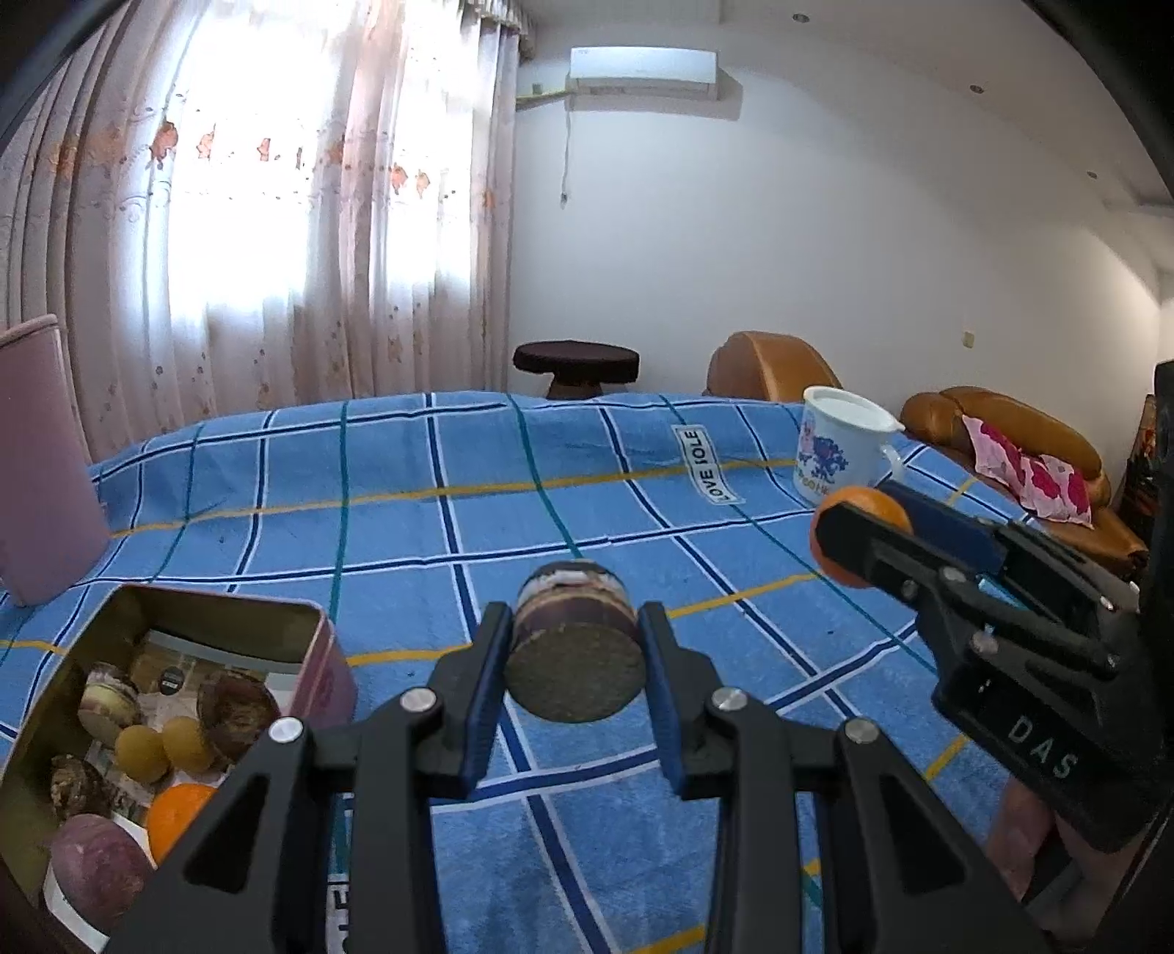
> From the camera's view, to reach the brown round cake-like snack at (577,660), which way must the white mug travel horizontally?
left
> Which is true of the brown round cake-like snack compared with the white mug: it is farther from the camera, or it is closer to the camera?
closer
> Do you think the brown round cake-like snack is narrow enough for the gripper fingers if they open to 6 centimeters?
Yep.
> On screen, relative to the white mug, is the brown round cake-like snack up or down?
down
